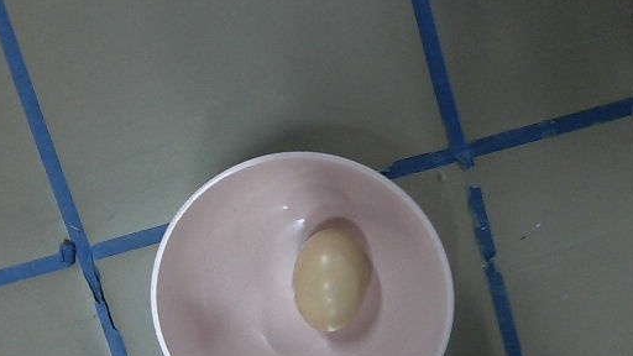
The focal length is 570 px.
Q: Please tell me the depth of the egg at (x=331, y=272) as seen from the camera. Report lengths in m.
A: approximately 0.31 m
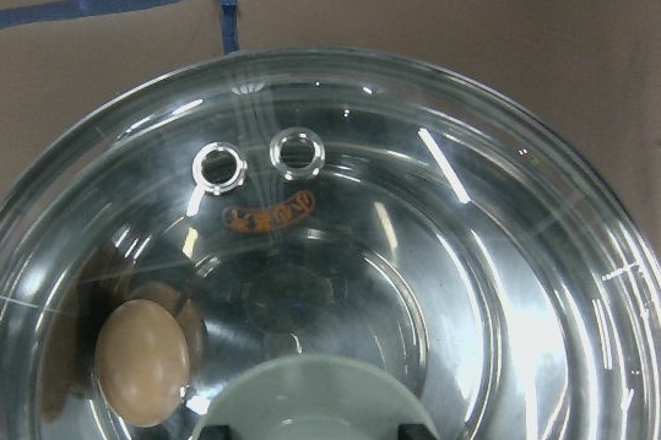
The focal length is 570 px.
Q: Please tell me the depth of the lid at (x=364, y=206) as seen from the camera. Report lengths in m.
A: approximately 0.26 m
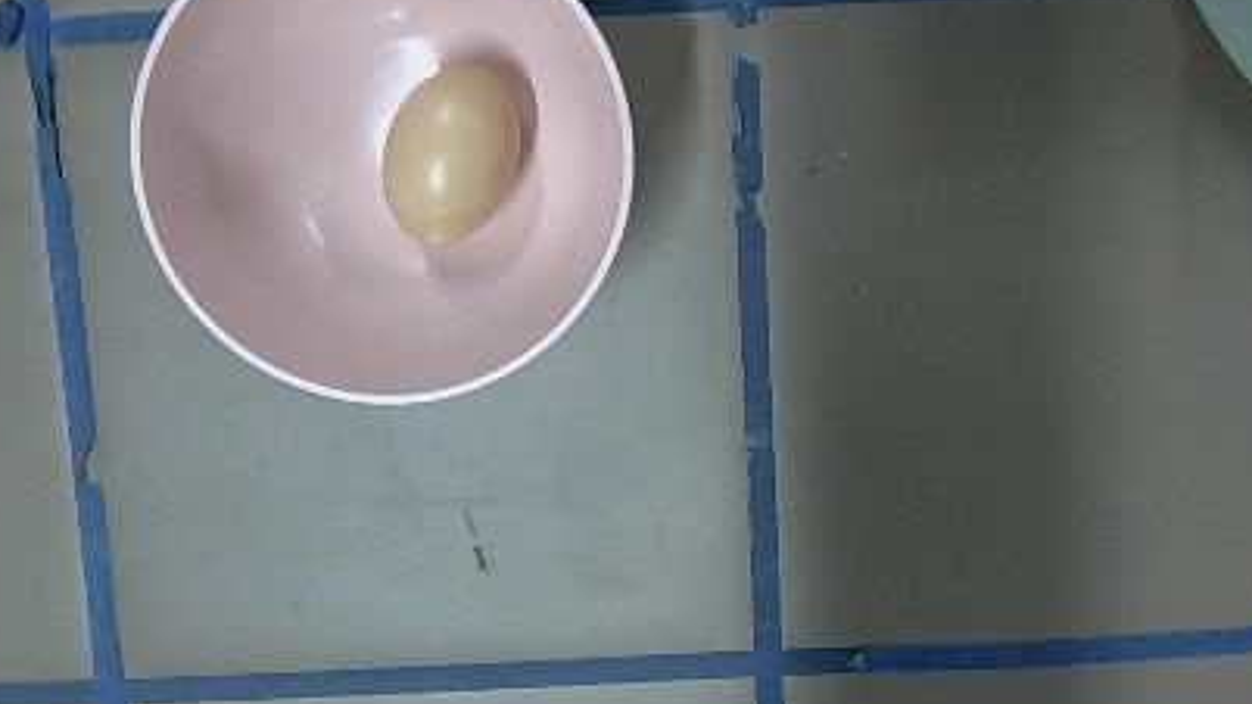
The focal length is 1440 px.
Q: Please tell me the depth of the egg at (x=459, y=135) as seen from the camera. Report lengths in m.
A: approximately 0.46 m
